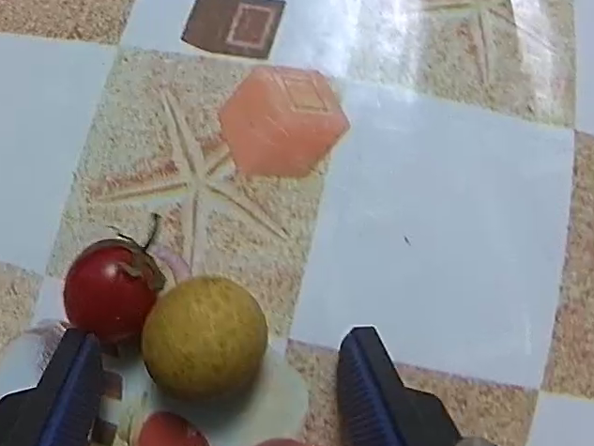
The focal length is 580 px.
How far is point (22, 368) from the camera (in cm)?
13.8
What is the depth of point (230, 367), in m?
0.111
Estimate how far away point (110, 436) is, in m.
0.130
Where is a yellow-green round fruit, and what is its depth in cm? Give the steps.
Position in the image: (208, 330)
Edge pixels: (142, 337), (266, 337)
Apparent span = 266 − 142 = 124 px
Actual span ≈ 2.5 cm
Depth = focal length × actual span / apparent span = 580 × 2.5 / 124 = 11.7 cm
